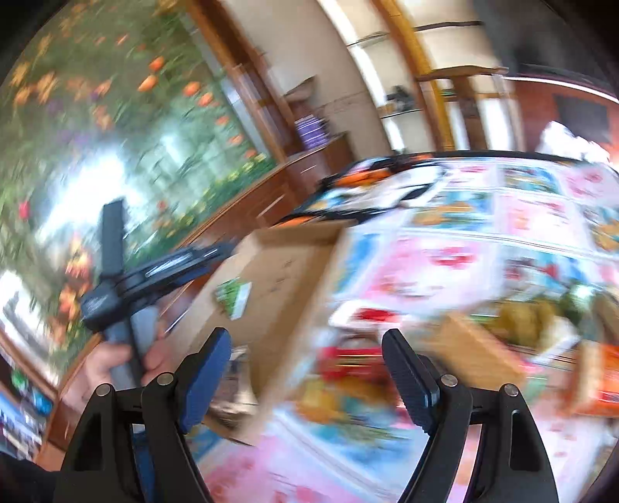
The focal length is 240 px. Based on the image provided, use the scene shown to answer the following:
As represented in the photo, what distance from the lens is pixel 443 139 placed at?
42.64 inches

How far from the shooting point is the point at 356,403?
170 mm

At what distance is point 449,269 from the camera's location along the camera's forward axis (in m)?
0.229

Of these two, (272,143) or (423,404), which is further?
(272,143)

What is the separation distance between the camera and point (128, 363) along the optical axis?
0.152 metres

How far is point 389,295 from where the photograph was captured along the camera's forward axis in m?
0.244

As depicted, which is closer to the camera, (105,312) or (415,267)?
(105,312)

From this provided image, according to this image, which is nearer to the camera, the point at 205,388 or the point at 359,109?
the point at 205,388

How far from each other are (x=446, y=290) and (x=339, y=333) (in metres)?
0.120

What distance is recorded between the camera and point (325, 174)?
1.475 m

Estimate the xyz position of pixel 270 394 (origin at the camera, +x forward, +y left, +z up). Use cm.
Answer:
(17.9, 3.0, -10.8)

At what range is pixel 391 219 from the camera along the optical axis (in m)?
0.358

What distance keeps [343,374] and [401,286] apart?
11.7 centimetres

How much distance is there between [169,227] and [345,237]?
0.970 m

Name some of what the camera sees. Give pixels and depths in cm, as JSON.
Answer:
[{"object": "green packet", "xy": [232, 296], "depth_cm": 32.4}]

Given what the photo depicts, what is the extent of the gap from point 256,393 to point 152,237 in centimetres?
98.8

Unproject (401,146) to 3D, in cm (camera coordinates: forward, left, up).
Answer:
(131.0, -62.2, 78.7)

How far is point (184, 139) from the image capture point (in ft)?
3.223
